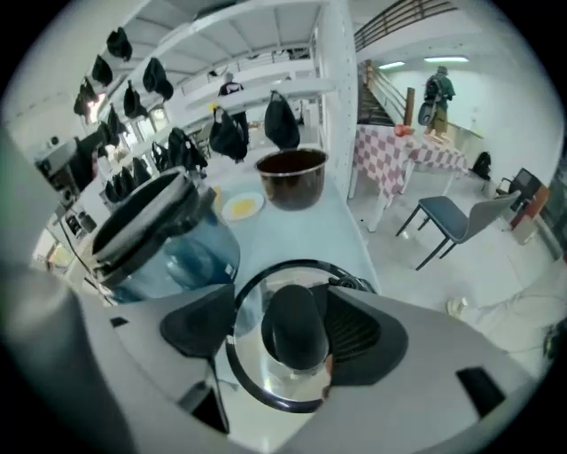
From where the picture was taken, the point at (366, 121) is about 98.9 inches away.
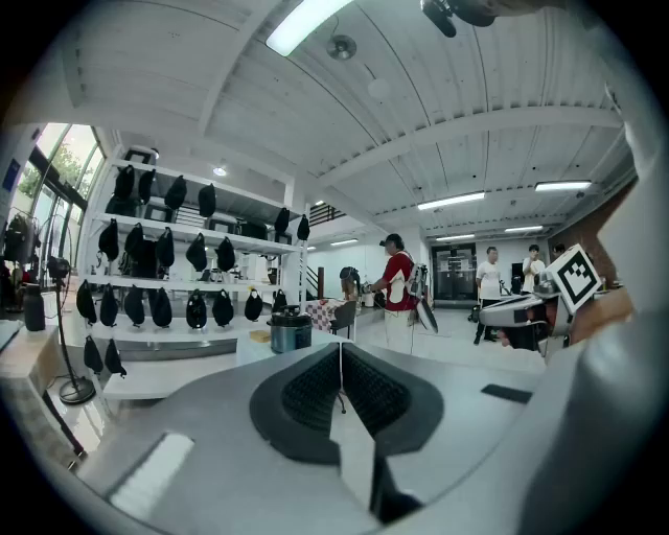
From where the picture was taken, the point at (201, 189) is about 36.4 inches away.
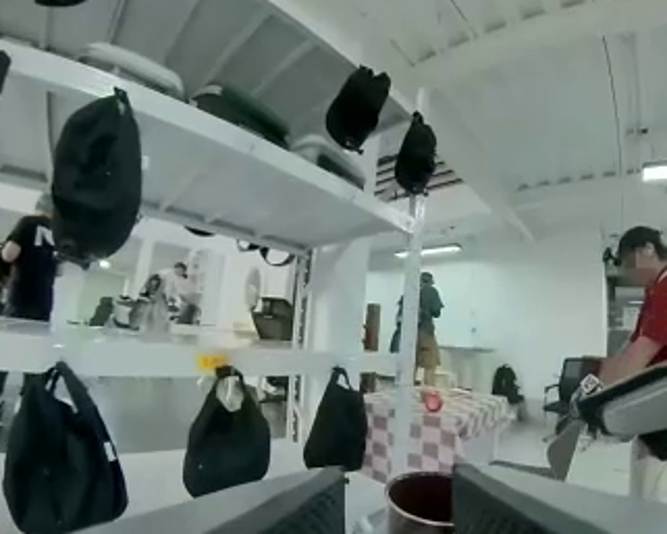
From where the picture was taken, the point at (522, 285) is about 153.6 inches away.
